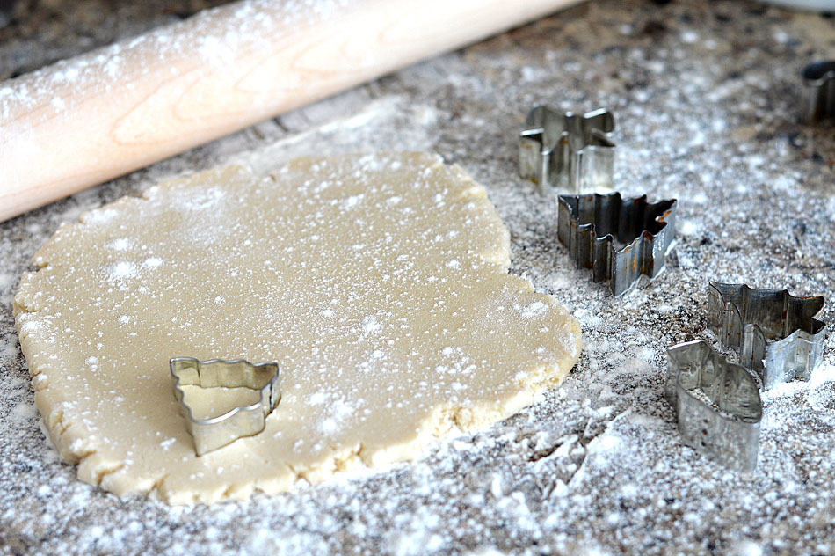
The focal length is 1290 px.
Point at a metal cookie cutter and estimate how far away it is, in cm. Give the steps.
Position in the image: (722, 408)
Edge pixels: (680, 345), (751, 470)
Size in the image = sqrt((751 - 680)^2 + (470 - 345)^2) = 144 px
Physical size ≈ 4.6 cm
Depth = focal length * physical size / size in the image = 1290 * 4.6 / 144 = 41.2 cm
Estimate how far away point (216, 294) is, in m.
0.460
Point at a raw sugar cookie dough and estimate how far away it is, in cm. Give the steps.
Position in the image: (296, 303)
Edge pixels: (24, 351), (551, 298)
Size in the image = sqrt((551 - 24)^2 + (351 - 298)^2) = 530 px
Physical size ≈ 18.4 cm
Depth = focal length * physical size / size in the image = 1290 * 18.4 / 530 = 44.8 cm
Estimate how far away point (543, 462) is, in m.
0.406
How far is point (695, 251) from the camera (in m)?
0.490
